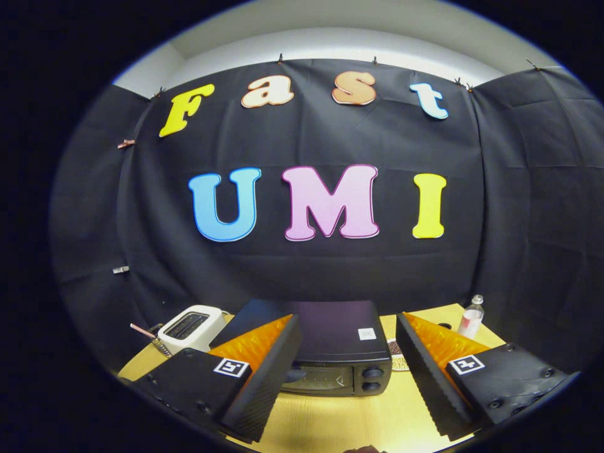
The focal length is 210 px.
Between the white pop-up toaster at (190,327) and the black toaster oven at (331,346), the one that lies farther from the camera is the white pop-up toaster.
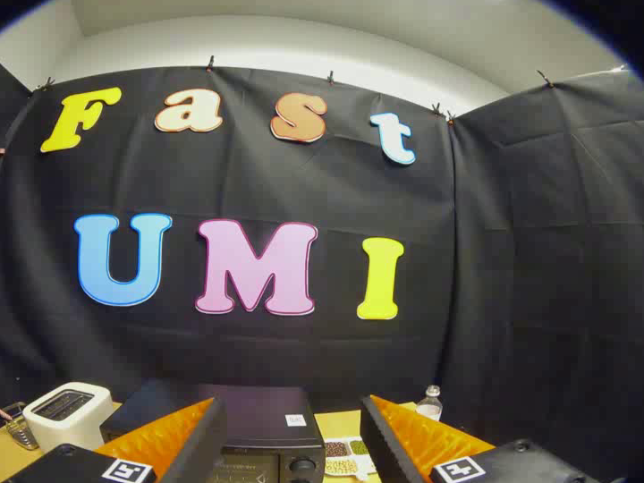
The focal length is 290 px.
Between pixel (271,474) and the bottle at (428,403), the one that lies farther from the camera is the bottle at (428,403).
